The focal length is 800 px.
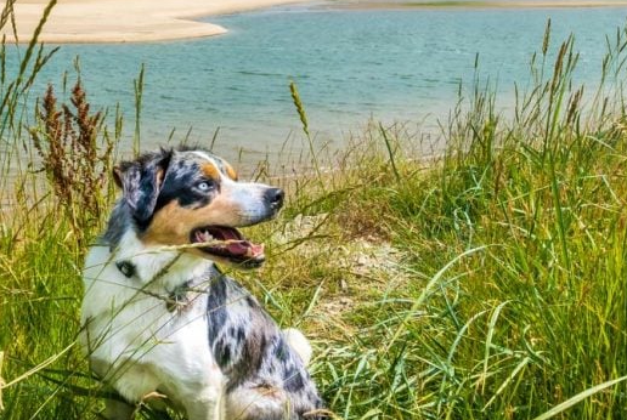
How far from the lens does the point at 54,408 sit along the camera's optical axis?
2632 millimetres

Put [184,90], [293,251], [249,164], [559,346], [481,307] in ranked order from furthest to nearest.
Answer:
[184,90]
[249,164]
[293,251]
[481,307]
[559,346]

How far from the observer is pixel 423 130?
10.8 meters

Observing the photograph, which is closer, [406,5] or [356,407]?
[356,407]

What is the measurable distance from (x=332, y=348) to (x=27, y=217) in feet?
4.97

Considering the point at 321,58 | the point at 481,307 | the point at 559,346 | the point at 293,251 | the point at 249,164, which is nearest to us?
the point at 559,346

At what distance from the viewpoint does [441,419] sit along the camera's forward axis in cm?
269

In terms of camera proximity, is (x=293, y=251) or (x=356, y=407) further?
(x=293, y=251)

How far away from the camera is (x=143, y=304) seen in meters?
2.68

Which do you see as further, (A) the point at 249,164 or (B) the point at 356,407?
(A) the point at 249,164

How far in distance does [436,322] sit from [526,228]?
1.78ft

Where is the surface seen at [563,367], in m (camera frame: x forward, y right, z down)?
(2.30, 0.71, 0.45)

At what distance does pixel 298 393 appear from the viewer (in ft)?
10.0

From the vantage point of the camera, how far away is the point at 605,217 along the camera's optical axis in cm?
323

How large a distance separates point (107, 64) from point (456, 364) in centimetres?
1577

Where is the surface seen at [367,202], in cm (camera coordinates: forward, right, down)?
(592, 40, -6)

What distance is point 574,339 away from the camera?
2319 mm

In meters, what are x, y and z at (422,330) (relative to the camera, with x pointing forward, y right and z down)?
(3.27, 0.44, 0.49)

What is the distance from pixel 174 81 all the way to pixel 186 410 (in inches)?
520

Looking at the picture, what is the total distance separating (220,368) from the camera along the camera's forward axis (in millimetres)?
2804

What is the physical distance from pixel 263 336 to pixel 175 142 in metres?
7.51

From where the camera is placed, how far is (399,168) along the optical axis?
6.43 m

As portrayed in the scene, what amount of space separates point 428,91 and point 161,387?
1279 centimetres
